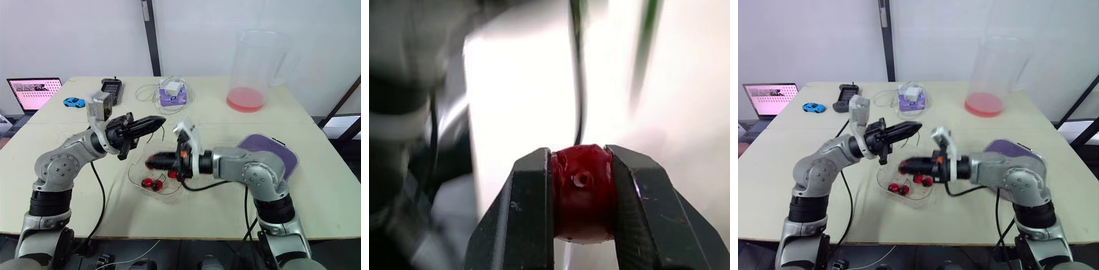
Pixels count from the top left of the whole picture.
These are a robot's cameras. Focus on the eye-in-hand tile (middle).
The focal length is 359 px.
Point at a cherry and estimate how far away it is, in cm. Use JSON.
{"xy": [581, 192], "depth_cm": 8.3}
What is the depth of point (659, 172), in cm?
7.6
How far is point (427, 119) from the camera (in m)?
0.271
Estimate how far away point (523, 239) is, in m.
0.061
